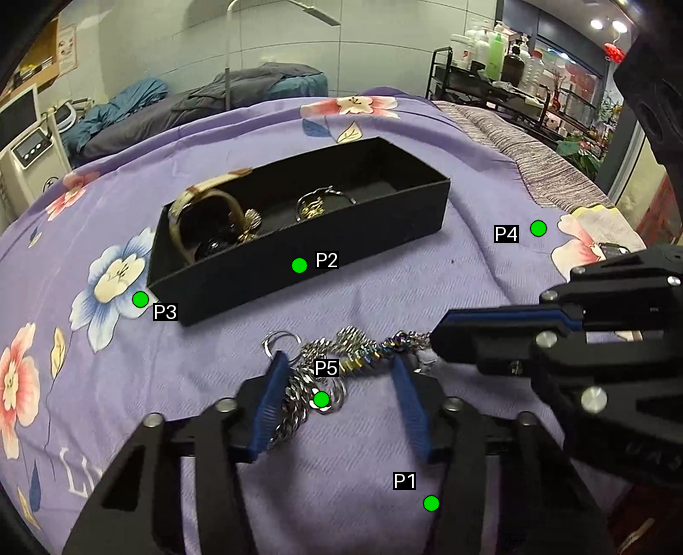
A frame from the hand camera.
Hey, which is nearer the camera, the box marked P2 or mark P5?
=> Mark P5.
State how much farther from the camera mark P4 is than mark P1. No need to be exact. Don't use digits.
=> Four inches.
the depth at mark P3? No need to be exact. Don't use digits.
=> Six inches.
